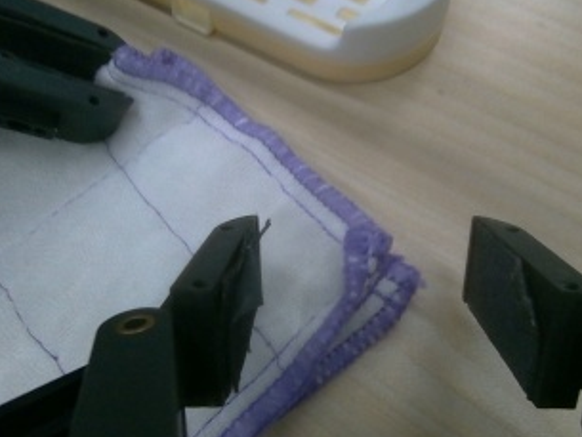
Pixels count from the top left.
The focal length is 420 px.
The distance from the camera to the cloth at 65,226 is 12 cm.
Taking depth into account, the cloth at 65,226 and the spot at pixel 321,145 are 8 cm apart.
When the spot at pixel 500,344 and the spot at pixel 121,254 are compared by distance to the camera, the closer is the spot at pixel 500,344.
